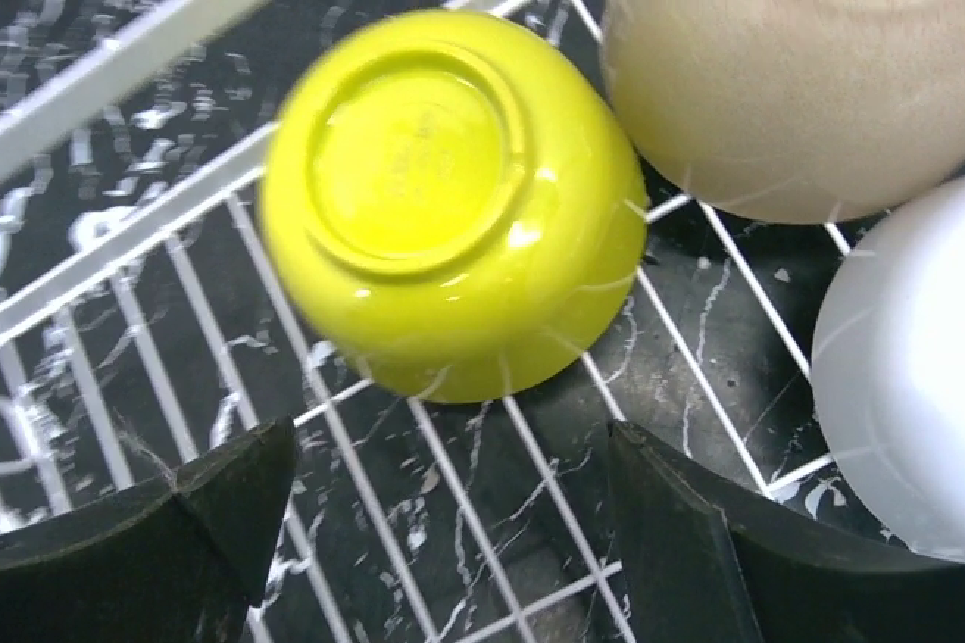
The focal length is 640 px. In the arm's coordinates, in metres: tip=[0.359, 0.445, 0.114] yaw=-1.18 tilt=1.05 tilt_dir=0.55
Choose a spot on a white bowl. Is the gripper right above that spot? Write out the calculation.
White bowl: pixel (956, 346)
Spot straight below the gripper: (517, 443)
Offset right in the picture: about 0.110 m
Offset up in the picture: about 0.017 m
Picture right, in the arm's axes = (cos(yaw), sin(yaw)) = (cos(-1.18), sin(-1.18)) = (0.381, -0.925)
Picture up, in the arm's axes = (-sin(yaw), cos(yaw)) = (0.925, 0.381)
Move = offset right * picture right + offset up * picture up = 0.110 * (0.381, -0.925) + 0.017 * (0.925, 0.381) = (0.058, -0.095) m
Goal = tip + move = (0.359, 0.445) + (0.058, -0.095) = (0.417, 0.350) m
Distance to move = sqrt(0.058^2 + (-0.095)^2) = 0.111 m
Lined up (within 0.02 m)? 0.111 >= 0.02, so no
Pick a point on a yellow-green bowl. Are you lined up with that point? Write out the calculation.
Yellow-green bowl: pixel (453, 197)
Spot straight below the gripper: (517, 443)
Offset right in the picture: about 0.004 m
Offset up in the picture: about 0.055 m
Picture right, in the arm's axes = (cos(yaw), sin(yaw)) = (cos(-1.18), sin(-1.18)) = (0.381, -0.925)
Picture up, in the arm's axes = (-sin(yaw), cos(yaw)) = (0.925, 0.381)
Move = offset right * picture right + offset up * picture up = 0.004 * (0.381, -0.925) + 0.055 * (0.925, 0.381) = (0.052, 0.017) m
Goal = tip + move = (0.359, 0.445) + (0.052, 0.017) = (0.411, 0.462) m
Distance to move = sqrt(0.052^2 + 0.017^2) = 0.055 m
Lined up (within 0.02 m)? 0.055 >= 0.02, so no
